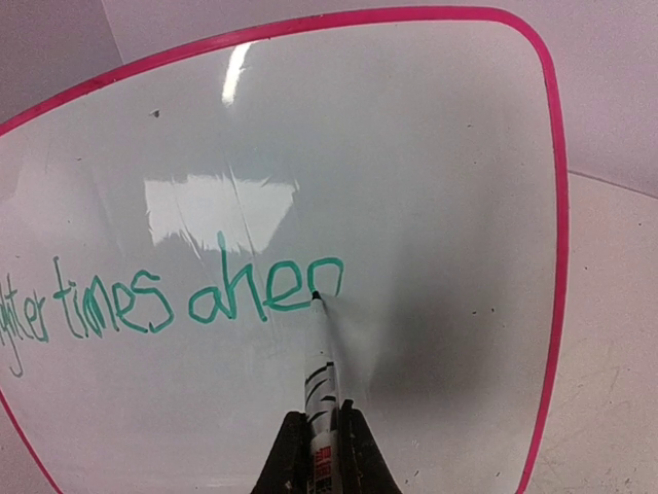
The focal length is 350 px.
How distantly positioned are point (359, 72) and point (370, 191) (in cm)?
4.4

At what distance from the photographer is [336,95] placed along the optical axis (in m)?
0.117

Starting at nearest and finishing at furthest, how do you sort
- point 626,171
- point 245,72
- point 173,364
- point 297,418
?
point 297,418
point 245,72
point 173,364
point 626,171

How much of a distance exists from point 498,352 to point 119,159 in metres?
0.179

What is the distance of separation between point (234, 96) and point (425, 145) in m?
0.071

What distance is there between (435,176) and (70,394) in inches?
8.58

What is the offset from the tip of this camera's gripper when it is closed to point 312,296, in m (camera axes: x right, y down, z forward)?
(-0.006, -0.033, 0.041)

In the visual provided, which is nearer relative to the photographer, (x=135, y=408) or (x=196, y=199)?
(x=196, y=199)

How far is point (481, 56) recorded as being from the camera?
0.110 meters

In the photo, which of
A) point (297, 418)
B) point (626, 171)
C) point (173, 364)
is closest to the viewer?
point (297, 418)

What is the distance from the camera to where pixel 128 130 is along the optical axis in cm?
12.2

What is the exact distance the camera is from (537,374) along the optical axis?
140 mm

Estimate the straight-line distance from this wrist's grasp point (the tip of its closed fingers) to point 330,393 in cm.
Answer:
1.0

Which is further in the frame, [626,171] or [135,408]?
[626,171]

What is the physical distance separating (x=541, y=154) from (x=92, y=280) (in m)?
0.198

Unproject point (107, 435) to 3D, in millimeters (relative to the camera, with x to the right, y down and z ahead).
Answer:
(-125, 109, 161)

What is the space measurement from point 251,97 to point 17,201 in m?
0.130

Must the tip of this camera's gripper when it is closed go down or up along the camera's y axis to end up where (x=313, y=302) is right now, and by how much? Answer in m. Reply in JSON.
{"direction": "up", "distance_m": 0.031}

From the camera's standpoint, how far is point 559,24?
1.024 ft

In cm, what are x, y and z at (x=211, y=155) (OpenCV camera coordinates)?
(-4.1, -3.5, 12.4)

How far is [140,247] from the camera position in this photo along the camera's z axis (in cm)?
13.3

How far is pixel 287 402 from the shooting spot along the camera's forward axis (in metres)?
0.148

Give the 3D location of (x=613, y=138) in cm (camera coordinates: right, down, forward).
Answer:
(41.8, -16.0, 37.3)

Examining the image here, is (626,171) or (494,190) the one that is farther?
(626,171)

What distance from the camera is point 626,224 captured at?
1.135ft

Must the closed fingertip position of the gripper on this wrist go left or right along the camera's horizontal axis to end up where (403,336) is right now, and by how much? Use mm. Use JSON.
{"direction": "right", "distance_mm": 31}

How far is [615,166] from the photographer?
0.395 metres
